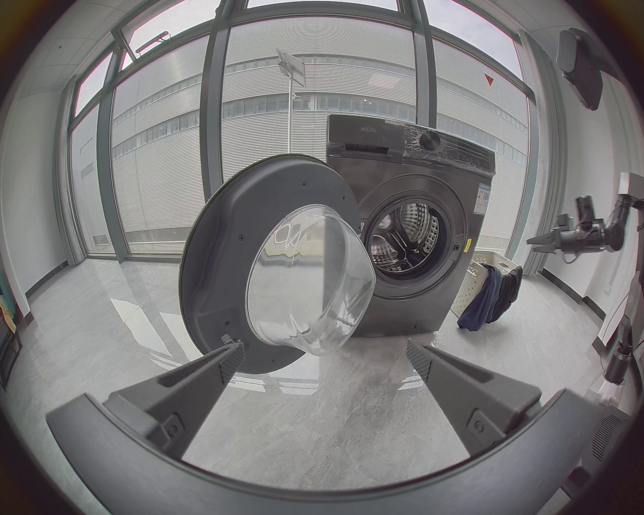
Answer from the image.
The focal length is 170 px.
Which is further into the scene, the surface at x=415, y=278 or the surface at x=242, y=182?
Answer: I think the surface at x=415, y=278.
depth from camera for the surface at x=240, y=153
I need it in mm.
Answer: Looks like 1069 millimetres.
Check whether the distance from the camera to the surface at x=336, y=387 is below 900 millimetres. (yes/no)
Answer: yes
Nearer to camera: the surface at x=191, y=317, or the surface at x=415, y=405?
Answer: Closer: the surface at x=191, y=317
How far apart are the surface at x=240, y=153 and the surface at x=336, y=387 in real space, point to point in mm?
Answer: Approximately 1468 millimetres.
